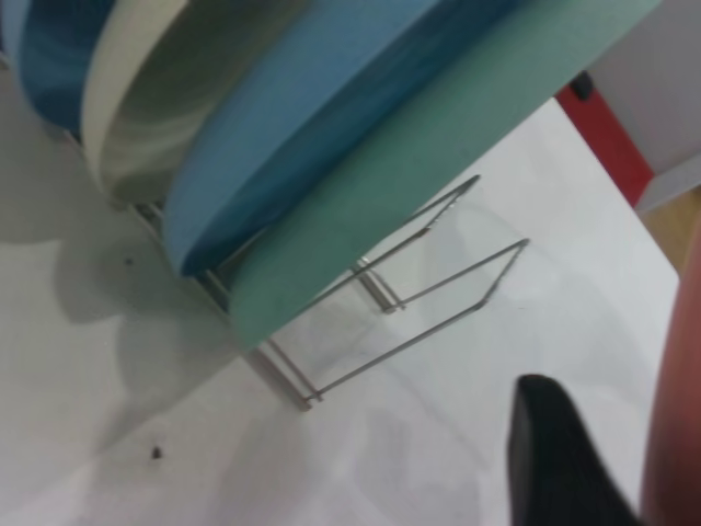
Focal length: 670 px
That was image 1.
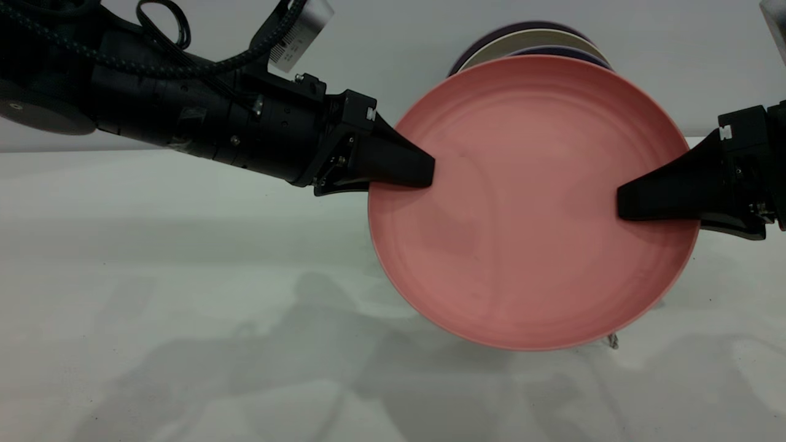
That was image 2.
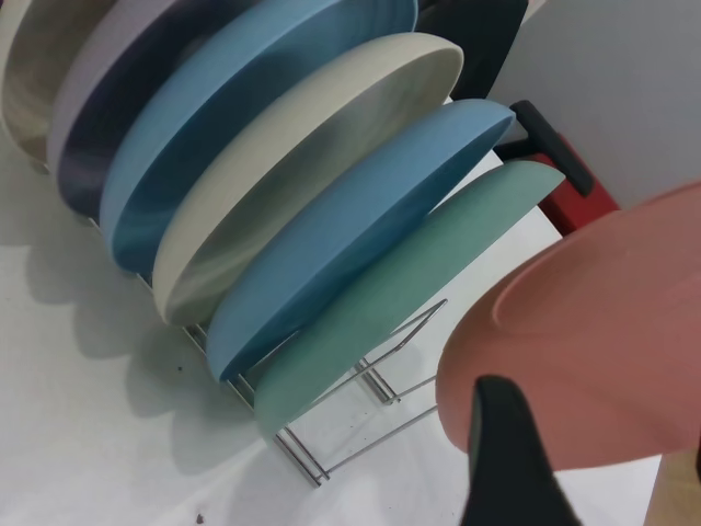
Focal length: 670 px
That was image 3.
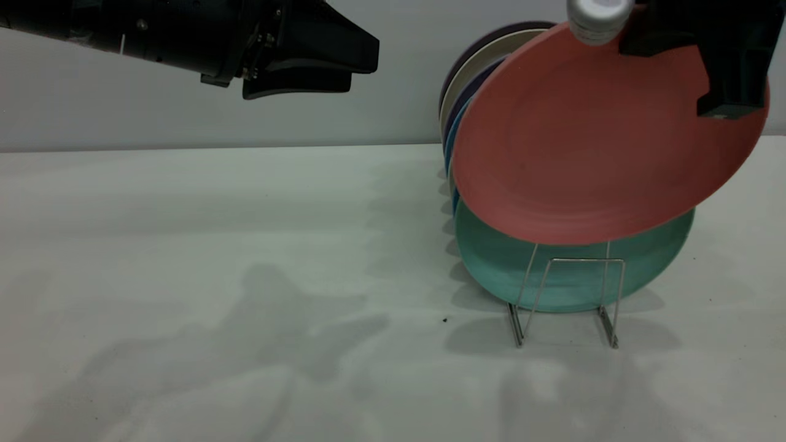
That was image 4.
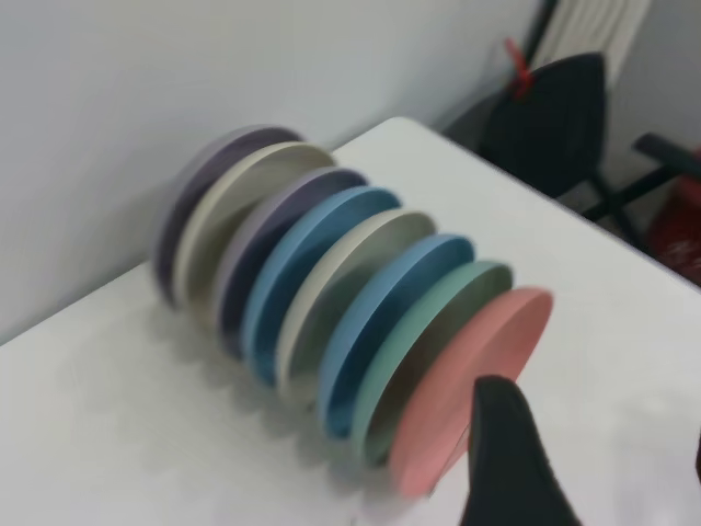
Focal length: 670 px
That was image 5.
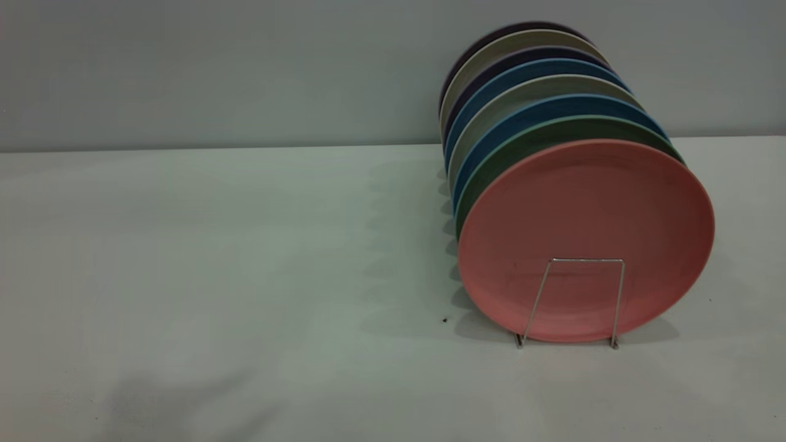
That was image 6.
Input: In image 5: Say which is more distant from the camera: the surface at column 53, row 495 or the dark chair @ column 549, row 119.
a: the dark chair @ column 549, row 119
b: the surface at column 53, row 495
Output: a
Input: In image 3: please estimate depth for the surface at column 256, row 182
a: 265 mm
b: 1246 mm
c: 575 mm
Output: a
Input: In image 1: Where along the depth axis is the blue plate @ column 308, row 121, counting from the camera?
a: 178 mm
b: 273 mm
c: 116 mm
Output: a
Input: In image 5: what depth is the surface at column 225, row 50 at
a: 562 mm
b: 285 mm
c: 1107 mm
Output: a
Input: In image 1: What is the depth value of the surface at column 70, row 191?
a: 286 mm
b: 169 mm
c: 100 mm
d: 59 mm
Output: a
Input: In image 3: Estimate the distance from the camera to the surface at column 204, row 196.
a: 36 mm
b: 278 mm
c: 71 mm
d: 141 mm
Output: b
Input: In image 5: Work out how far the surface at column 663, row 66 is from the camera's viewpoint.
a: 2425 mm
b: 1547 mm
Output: b
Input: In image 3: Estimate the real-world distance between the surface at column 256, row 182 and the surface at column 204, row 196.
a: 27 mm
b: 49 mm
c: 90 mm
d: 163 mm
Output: a
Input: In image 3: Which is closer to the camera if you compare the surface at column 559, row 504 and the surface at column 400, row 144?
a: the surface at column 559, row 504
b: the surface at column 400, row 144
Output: a
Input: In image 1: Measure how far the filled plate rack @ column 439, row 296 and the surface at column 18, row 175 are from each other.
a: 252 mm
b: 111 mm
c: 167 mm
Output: a
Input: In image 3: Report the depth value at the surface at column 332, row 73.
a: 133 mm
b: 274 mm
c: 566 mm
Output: b
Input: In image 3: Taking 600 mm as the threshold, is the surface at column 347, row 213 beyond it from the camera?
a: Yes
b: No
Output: b
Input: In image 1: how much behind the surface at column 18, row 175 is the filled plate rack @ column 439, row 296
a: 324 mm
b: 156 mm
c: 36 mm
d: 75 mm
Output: b
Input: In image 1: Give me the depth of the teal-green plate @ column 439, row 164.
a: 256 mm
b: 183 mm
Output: b
